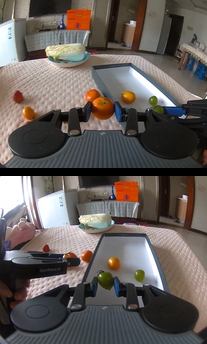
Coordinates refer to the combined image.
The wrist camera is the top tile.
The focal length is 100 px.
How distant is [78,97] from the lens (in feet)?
0.85

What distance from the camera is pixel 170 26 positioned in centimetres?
264.1

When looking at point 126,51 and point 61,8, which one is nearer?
point 61,8

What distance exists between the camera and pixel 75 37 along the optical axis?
1.53m

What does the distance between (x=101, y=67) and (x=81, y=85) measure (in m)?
0.10

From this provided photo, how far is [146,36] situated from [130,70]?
2665 millimetres

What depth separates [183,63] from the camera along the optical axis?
2318 millimetres

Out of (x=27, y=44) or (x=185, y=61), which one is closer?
(x=27, y=44)

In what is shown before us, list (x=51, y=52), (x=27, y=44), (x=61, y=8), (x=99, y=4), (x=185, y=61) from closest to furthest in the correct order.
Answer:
(x=51, y=52), (x=27, y=44), (x=61, y=8), (x=99, y=4), (x=185, y=61)

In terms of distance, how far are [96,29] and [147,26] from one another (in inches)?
58.25

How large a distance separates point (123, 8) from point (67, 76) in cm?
371.1

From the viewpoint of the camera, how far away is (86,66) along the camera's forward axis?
1.367 feet

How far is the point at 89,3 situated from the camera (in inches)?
61.44

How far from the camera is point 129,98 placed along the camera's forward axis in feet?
0.80

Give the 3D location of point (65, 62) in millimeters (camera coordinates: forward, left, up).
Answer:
(428, 176, 89)

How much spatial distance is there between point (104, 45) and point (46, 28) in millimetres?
1415

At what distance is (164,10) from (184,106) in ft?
11.27

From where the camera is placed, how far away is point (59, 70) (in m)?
0.37

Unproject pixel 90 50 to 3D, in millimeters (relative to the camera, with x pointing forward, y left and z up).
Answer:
(1928, 273, 632)

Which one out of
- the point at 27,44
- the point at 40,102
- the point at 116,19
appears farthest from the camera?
the point at 116,19

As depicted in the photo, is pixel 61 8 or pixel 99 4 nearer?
pixel 61 8

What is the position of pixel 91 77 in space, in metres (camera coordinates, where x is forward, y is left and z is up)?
(0.350, 0.042, 0.013)

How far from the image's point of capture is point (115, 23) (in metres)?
3.09
